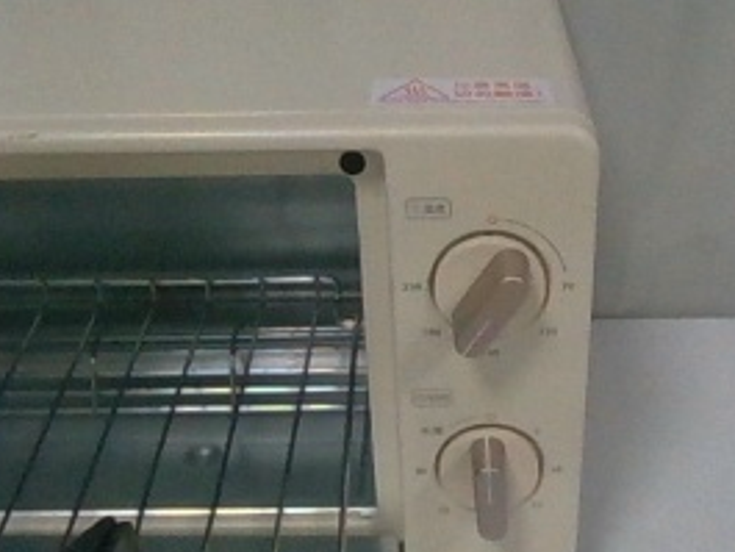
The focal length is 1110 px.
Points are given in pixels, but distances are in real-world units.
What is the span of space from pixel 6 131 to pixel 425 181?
0.400ft

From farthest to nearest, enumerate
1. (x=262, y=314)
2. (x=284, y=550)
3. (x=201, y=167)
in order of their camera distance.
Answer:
(x=262, y=314) → (x=284, y=550) → (x=201, y=167)

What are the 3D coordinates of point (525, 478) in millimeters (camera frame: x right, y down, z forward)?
(55, 70, 380)

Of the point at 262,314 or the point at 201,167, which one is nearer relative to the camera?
the point at 201,167

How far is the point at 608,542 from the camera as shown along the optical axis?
1.500 ft

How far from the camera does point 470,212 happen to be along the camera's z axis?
33.0cm

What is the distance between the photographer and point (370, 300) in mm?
351

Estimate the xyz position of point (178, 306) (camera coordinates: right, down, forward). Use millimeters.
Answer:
(-88, 14, 526)

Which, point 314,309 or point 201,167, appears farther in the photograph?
point 314,309

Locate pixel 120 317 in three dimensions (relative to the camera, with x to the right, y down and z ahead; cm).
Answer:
(-11.4, 1.9, 52.4)

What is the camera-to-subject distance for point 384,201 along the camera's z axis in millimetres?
332

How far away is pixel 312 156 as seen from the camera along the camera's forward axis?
0.326m

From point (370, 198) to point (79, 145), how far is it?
0.085 meters

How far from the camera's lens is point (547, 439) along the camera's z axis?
37.3 cm

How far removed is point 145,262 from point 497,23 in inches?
8.82

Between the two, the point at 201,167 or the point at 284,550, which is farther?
the point at 284,550

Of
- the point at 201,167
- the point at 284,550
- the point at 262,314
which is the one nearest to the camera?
the point at 201,167

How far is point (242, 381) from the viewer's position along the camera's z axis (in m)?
0.488

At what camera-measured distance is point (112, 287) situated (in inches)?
21.10

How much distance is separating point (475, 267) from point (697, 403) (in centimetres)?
24.2

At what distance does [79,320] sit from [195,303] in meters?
0.054

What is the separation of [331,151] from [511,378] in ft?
0.320

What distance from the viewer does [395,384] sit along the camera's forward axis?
36.5 centimetres
